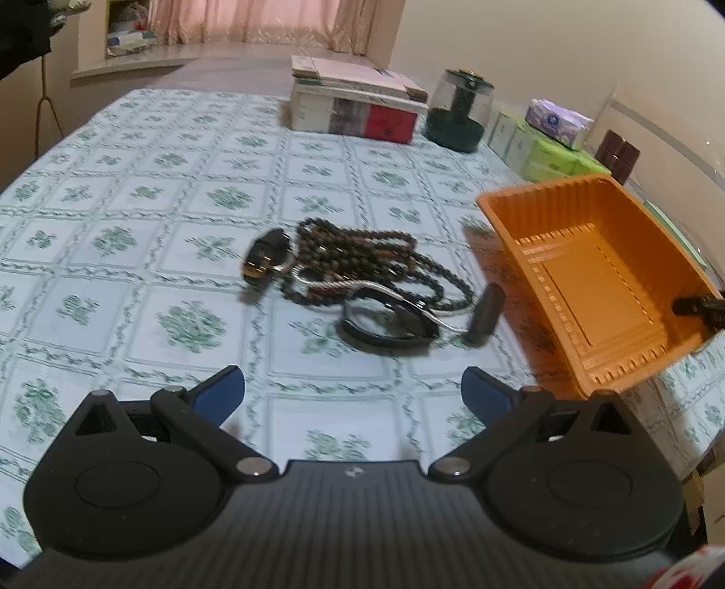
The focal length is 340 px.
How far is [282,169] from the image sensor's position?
15.50 inches

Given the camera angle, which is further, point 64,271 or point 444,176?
point 444,176

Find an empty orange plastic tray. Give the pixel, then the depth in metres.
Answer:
(598, 272), 0.310 metres

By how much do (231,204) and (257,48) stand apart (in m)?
1.502

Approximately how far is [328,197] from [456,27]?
1256mm

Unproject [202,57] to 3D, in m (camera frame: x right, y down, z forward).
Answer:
(-0.623, -0.944, 1.050)

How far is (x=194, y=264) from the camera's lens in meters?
0.253

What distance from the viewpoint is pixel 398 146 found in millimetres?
542

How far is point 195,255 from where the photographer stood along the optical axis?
0.261 meters

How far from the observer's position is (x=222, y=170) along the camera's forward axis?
1.210ft

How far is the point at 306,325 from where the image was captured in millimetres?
238

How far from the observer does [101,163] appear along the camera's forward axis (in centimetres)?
33.1

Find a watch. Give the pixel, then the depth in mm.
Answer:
(265,260), 223 mm

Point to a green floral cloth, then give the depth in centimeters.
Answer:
[181, 204], 30.4 centimeters

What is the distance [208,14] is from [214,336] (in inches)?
81.04

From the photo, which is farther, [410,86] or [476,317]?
[410,86]

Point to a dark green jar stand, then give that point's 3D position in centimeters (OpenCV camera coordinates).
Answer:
[458,113], at (19.5, -32.6, 55.7)

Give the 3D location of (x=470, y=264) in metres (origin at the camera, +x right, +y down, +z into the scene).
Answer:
(0.120, -0.023, 0.336)

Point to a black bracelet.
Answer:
[384, 322]

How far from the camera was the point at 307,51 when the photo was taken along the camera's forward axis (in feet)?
4.672

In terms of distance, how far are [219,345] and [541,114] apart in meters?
0.748

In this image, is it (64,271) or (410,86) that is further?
(410,86)
